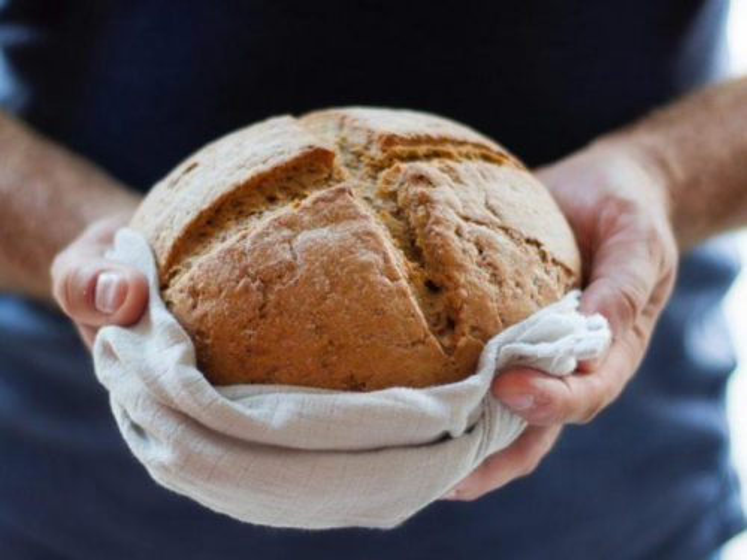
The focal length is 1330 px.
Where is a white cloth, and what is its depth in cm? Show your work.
Location: (314, 426)
Endpoints: (117, 421), (605, 345)
Apparent size = √((605 - 117)² + (421 - 345)²) = 494 px
True size ≈ 23.4 cm
Depth = focal length × true size / apparent size = 1330 × 23.4 / 494 = 63.0 cm
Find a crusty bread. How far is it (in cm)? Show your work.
Location: (351, 251)
Endpoints: (154, 251), (575, 247)
Apparent size = √((575 - 154)² + (251 - 247)²) = 421 px
True size ≈ 20.8 cm
Depth = focal length × true size / apparent size = 1330 × 20.8 / 421 = 65.7 cm
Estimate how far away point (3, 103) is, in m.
0.918
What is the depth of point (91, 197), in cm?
84.8
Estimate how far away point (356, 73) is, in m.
0.850
